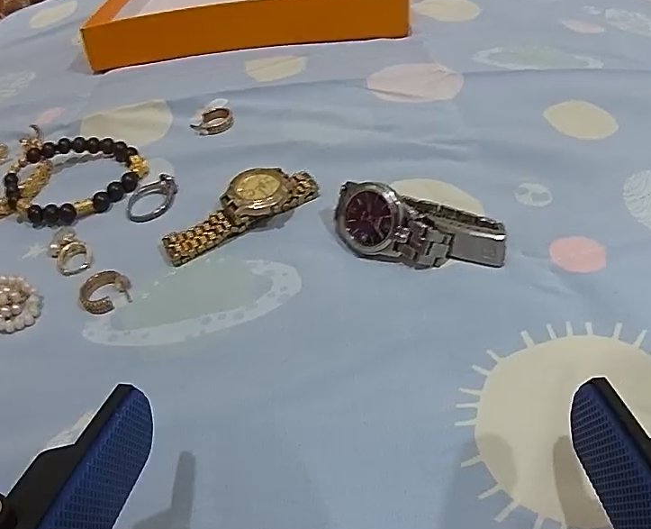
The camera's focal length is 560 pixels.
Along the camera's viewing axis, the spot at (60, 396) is 16.1 cm out.
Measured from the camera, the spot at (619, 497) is 8.6 cm away.
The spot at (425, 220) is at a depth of 18.4 cm.
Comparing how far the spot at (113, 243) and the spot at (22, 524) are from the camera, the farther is the spot at (113, 243).
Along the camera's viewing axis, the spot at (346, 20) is 30.8 cm out.
